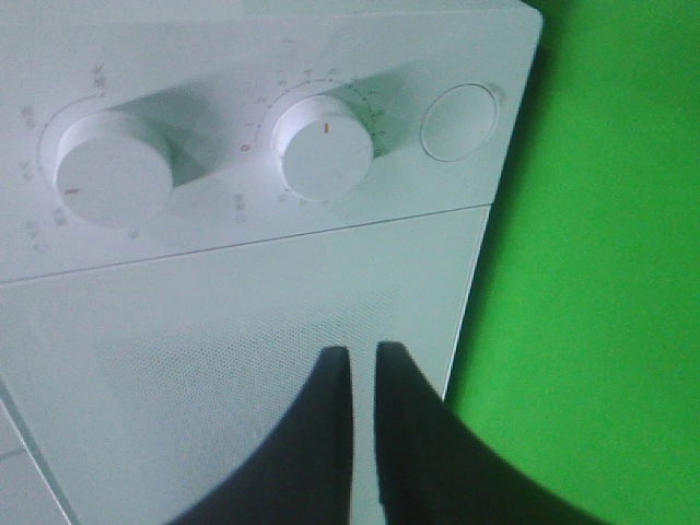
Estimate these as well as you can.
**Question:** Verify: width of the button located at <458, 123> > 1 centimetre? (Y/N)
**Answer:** Y

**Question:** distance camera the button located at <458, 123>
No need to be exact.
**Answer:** ~22 centimetres

